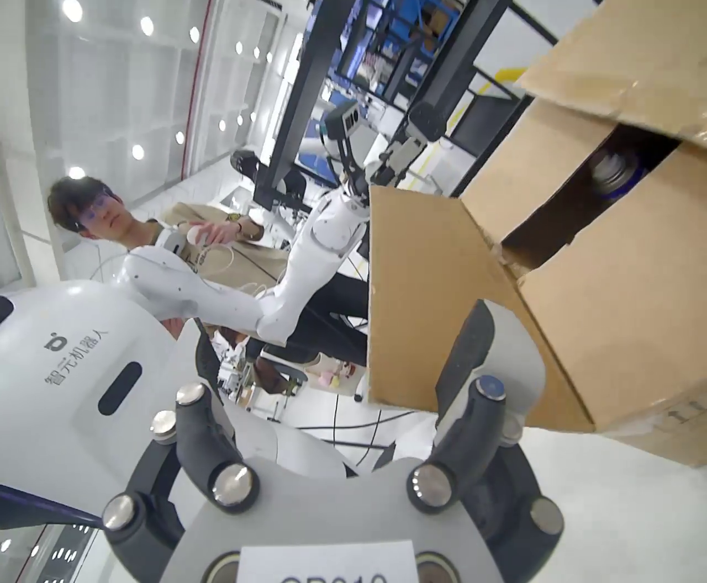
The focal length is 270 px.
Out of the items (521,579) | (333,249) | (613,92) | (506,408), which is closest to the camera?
(521,579)

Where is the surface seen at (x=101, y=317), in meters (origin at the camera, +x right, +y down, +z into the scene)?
(-0.312, 0.034, 0.340)

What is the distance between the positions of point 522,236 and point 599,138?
10.2 cm

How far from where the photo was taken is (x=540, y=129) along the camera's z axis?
0.235 metres

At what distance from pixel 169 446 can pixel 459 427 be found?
0.082 m

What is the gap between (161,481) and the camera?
73 millimetres

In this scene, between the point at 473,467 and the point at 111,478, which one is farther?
the point at 111,478

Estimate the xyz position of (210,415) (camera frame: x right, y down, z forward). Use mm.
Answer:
(-37, 35, 76)

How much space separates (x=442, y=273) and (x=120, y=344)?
0.387 m

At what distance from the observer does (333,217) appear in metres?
0.498

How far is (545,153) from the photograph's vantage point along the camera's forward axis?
223 mm

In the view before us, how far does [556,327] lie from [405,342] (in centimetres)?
10.2

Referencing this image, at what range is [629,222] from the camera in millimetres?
147

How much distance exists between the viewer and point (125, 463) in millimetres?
288

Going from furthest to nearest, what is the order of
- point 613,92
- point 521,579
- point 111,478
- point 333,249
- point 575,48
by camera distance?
point 333,249, point 111,478, point 575,48, point 613,92, point 521,579

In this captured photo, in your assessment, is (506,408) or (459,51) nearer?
(506,408)

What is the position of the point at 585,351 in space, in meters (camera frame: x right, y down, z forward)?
(0.139, 0.034, 0.145)

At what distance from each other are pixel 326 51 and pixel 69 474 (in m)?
0.973

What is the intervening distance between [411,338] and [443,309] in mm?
37

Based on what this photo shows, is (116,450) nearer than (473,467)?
No

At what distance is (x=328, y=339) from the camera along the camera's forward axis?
103.4 centimetres

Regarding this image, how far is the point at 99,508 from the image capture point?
0.267 meters

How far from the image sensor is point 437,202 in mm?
301
